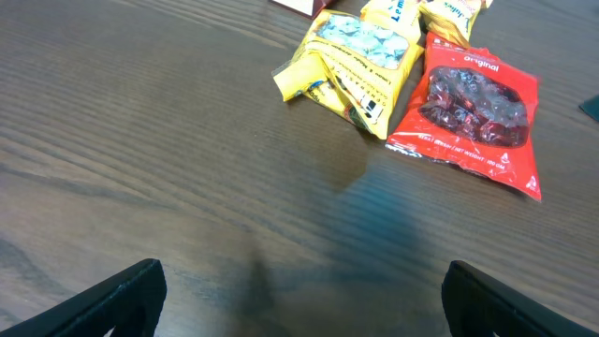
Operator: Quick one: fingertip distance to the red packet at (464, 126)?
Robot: The gap is 19.2 cm.
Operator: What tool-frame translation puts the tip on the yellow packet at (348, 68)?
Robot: The yellow packet at (348, 68) is 3.5 cm to the right, 4.0 cm up and 16.2 cm forward.
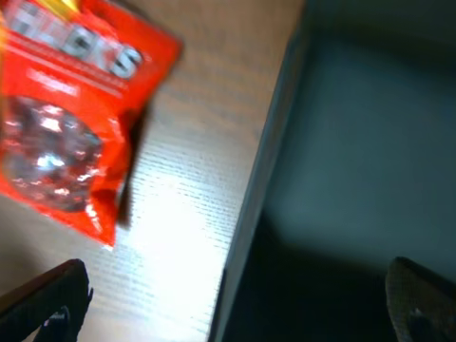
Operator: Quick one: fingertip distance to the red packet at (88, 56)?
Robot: The gap is 17.4 cm.
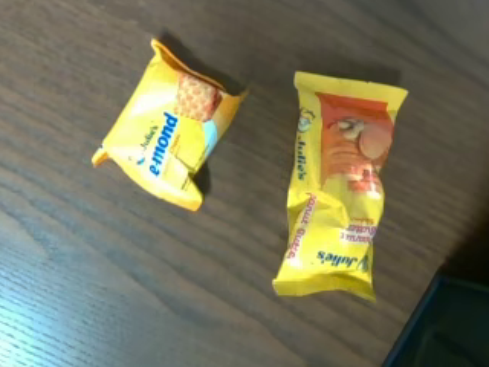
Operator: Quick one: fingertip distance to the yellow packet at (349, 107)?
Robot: The gap is 20.5 cm.
